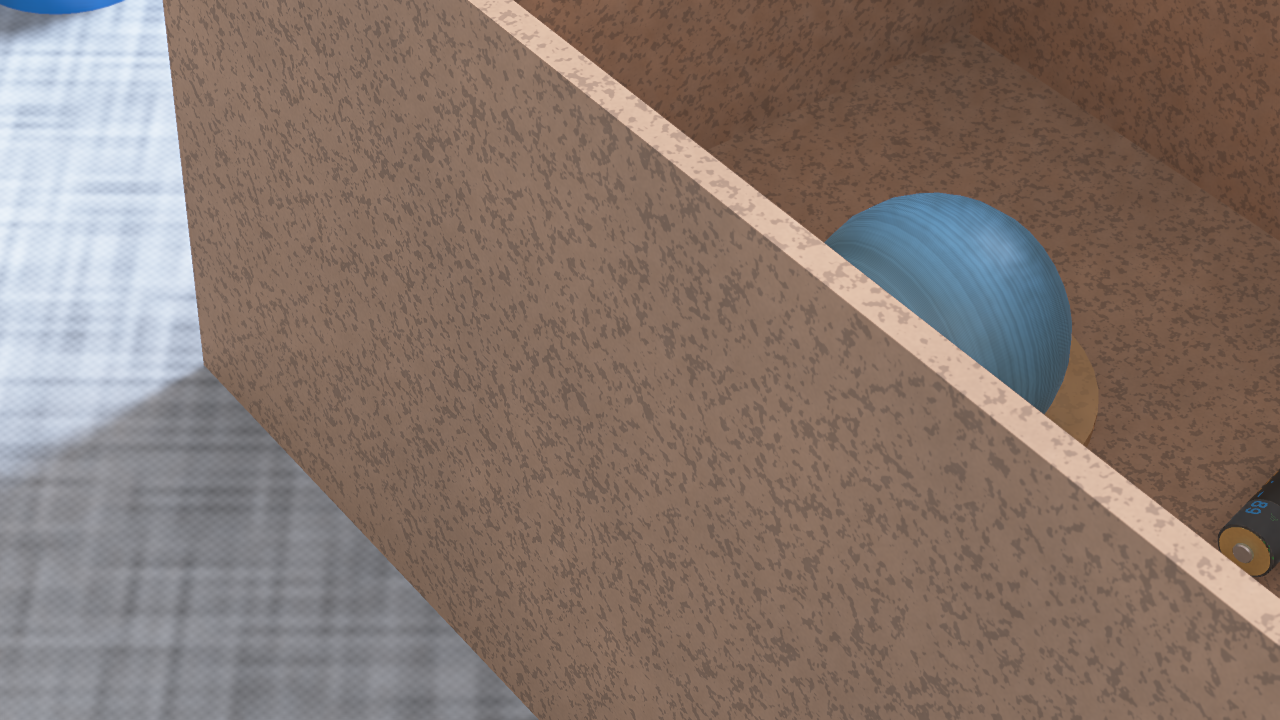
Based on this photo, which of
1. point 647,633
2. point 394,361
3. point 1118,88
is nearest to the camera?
point 647,633

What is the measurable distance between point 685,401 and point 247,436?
19.6cm

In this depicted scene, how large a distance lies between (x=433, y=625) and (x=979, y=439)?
217mm

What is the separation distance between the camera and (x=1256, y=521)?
553mm

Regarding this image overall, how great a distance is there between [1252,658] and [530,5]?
32.0 centimetres

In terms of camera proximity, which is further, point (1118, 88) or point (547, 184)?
point (1118, 88)

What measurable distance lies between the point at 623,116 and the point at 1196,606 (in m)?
0.128

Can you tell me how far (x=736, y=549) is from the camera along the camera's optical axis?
0.425m

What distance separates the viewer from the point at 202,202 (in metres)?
0.563

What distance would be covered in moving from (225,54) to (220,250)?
62 millimetres

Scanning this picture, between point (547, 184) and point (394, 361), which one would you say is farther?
point (394, 361)

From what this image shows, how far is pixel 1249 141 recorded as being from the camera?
0.646 m

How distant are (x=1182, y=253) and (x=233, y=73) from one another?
26.4cm

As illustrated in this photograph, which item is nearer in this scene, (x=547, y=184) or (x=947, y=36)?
(x=547, y=184)

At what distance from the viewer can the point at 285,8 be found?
1.594 feet

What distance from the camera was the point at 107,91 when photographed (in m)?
0.689

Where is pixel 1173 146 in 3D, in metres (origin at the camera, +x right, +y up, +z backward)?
(0.146, 0.058, -0.670)

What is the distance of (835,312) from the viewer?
14.62 inches

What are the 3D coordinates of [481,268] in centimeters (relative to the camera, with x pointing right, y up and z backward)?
(-3.0, 1.7, -46.2)

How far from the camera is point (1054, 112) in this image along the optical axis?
69.2 centimetres

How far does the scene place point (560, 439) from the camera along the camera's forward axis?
46.3 cm

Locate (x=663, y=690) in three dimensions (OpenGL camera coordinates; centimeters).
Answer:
(0.4, -6.3, -47.0)

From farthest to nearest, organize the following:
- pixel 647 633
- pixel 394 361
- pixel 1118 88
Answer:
1. pixel 1118 88
2. pixel 394 361
3. pixel 647 633
